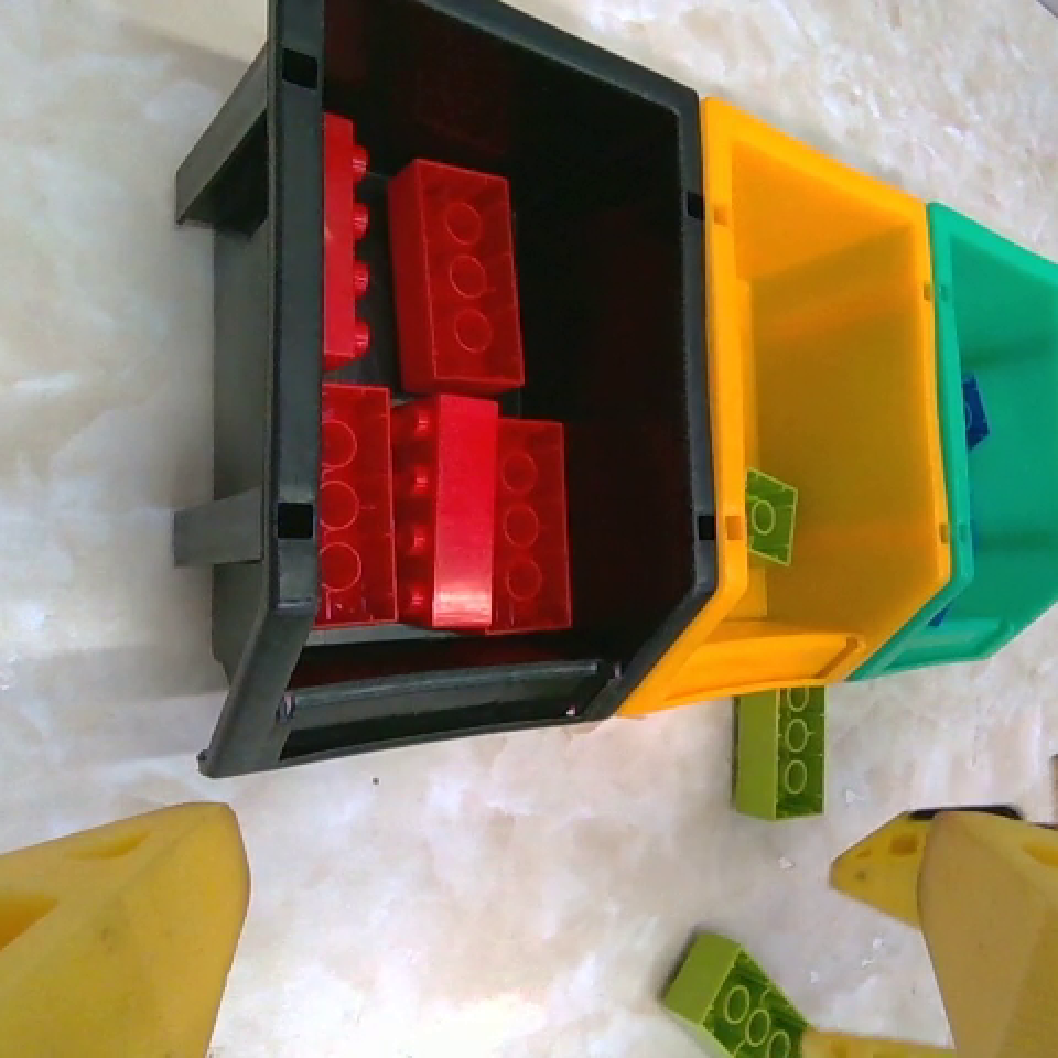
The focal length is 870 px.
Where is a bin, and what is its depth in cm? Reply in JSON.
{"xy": [845, 375], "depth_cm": 33.4}
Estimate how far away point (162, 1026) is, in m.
0.077
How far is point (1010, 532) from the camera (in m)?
0.406
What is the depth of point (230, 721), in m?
0.185
